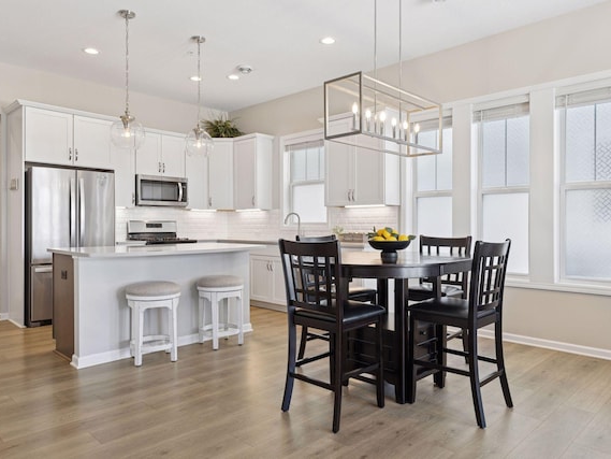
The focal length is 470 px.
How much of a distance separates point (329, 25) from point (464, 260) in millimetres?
2634

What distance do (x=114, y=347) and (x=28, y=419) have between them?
125 centimetres

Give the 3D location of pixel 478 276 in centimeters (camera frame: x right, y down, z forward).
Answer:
(97, 27, 263)

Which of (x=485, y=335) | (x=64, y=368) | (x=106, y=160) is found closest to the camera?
(x=64, y=368)

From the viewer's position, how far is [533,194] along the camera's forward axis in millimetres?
4397

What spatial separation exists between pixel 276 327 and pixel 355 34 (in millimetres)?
3159

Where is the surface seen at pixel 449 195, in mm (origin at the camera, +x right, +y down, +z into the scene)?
(1558, -372, 5064)

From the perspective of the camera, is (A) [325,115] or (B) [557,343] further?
(B) [557,343]

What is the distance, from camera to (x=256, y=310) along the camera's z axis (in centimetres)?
629

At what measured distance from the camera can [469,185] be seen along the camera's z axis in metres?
4.83

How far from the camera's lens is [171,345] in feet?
12.6

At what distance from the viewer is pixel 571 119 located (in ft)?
14.0

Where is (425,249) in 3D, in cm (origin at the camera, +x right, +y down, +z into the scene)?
(141, 24, 549)

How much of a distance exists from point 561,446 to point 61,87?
6307 millimetres

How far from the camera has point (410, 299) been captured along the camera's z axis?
3687mm

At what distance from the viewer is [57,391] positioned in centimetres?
311

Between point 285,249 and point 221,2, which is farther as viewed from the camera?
point 221,2

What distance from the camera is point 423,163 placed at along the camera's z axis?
5.32 meters

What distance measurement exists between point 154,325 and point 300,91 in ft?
12.6

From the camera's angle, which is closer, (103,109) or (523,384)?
(523,384)

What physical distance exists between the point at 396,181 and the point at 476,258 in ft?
9.35

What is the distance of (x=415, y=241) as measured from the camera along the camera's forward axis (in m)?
5.45

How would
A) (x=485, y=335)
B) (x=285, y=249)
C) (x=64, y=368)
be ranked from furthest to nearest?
(x=485, y=335), (x=64, y=368), (x=285, y=249)
